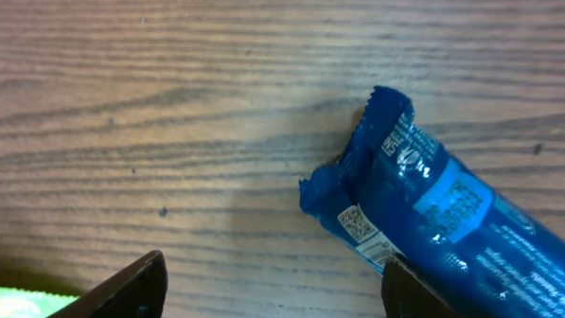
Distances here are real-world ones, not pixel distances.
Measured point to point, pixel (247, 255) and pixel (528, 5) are 15.3 centimeters apart.
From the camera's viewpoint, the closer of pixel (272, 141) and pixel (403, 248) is pixel (403, 248).
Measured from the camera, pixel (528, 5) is 11.8 centimeters away.
